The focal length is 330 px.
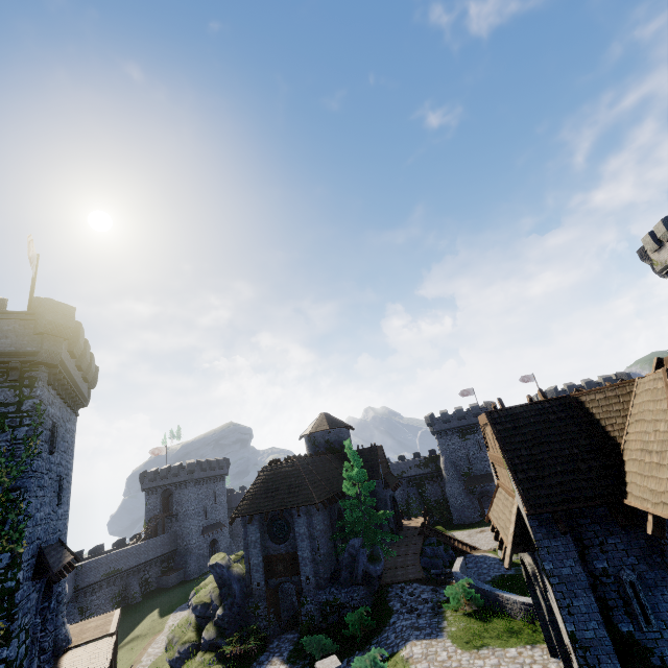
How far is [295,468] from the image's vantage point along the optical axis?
26.5 m

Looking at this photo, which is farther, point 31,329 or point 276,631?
point 276,631

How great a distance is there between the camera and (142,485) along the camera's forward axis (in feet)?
194

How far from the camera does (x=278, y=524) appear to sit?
81.8ft

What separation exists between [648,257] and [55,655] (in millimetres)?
56858

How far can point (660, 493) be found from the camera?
801cm

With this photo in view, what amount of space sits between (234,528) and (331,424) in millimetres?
44590

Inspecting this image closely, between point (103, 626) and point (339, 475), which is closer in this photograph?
point (103, 626)

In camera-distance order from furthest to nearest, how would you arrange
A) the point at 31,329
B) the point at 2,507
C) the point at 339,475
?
the point at 339,475 > the point at 31,329 > the point at 2,507

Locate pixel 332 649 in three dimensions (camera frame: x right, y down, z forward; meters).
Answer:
(-0.09, 17.77, 18.80)

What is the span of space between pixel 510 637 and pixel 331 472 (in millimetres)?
18329

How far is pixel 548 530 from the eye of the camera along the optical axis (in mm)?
10102

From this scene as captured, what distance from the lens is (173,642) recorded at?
2348 centimetres

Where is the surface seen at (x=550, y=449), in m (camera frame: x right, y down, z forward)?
(7.28, 3.88, 11.23)

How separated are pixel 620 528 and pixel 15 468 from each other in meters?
22.7

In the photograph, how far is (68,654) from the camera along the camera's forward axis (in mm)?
17969

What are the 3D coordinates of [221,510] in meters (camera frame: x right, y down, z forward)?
(-20.89, 32.94, 62.19)

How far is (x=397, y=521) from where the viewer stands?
1448 inches

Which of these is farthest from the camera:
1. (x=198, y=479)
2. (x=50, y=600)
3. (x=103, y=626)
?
(x=198, y=479)

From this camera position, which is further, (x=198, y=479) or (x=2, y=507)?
(x=198, y=479)

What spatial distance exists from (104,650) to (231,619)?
24.4ft

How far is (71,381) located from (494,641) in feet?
84.1

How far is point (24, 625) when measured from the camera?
45.9 ft
